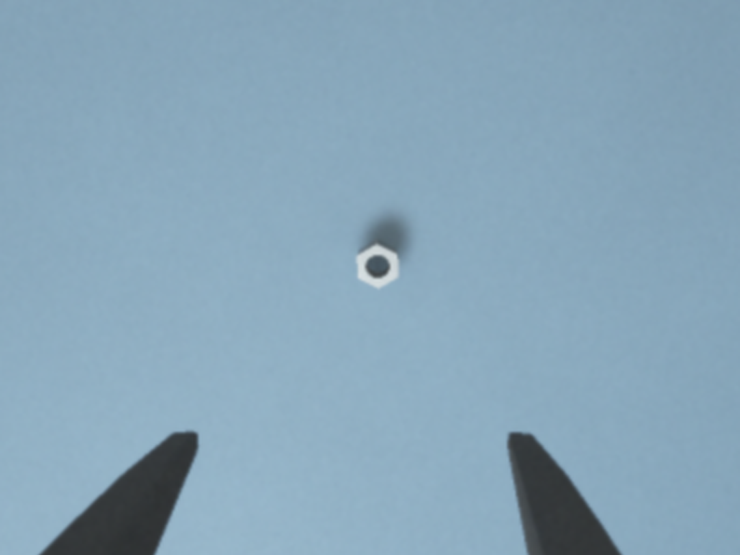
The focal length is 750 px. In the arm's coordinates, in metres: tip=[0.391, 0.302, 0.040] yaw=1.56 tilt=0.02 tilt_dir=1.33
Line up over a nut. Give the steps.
Nut: pixel (370, 273)
Spot straight below the gripper: (371, 254)
Gap right in the image ≈ -0.001 m
Gap up in the image ≈ -0.006 m
Image right, in the arm's axes = (cos(yaw), sin(yaw)) = (cos(1.56), sin(1.56)) = (0.011, 1.000)
Image up, in the arm's axes = (-sin(yaw), cos(yaw)) = (-1.000, 0.011)
Move = gap right · image right + gap up · image up = -0.001 · (0.011, 1.000) + (-0.006) · (-1.000, 0.011) = (0.006, -0.001) m
New position = tip + move = (0.391, 0.302) + (0.006, -0.001) = (0.397, 0.301) m
Length of the move = √(0.006² + (-0.001)²) = 0.006 m
Already lined up (within 0.02 m)? 0.006 < 0.02, so yes
